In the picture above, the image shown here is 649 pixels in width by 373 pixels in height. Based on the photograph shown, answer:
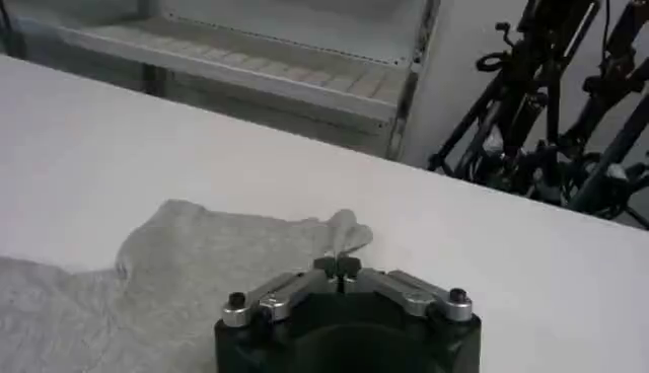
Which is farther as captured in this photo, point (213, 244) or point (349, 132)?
point (349, 132)

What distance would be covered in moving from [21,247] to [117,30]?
0.987 meters

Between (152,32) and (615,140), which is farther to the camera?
(152,32)

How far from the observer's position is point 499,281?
0.236 metres

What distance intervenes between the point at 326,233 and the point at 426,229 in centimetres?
8.6

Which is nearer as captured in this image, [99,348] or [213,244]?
[99,348]

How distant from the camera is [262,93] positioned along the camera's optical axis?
1184 mm

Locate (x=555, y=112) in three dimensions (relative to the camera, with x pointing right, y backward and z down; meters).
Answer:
(0.522, -0.766, -0.186)

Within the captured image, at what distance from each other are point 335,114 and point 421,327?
104.9 centimetres

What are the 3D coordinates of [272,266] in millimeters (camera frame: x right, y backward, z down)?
(-36, -217, 47)

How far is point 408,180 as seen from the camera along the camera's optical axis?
1.088ft

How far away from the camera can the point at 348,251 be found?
0.772 ft

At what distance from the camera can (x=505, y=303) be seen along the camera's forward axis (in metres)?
0.219

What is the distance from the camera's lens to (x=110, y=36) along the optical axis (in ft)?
2.901

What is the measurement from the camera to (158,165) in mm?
294

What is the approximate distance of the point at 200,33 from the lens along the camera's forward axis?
1.039 meters

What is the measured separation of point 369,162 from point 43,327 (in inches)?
10.98

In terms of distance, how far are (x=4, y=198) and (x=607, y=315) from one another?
0.424 meters

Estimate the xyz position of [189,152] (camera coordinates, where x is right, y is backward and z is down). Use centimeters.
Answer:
(-13.3, -31.9, -3.8)

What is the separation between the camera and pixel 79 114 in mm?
354

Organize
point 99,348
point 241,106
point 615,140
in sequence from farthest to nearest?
1. point 241,106
2. point 615,140
3. point 99,348

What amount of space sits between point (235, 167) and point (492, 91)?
68.7cm

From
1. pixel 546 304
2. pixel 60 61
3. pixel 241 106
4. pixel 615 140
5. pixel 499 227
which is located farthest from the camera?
pixel 241 106
